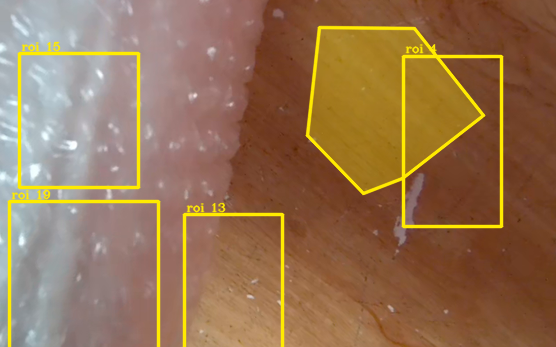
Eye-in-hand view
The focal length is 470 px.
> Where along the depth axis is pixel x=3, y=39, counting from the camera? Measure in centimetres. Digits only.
8.1
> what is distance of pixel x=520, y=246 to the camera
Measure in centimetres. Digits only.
23.2
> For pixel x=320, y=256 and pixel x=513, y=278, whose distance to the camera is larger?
pixel x=513, y=278
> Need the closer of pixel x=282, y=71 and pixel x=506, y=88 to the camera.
pixel x=282, y=71
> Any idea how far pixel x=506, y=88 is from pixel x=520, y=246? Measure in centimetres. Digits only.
6.3
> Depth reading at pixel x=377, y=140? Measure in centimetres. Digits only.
20.0
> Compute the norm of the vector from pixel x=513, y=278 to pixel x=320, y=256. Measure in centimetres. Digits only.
8.8
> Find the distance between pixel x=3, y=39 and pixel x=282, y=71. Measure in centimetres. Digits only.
11.5
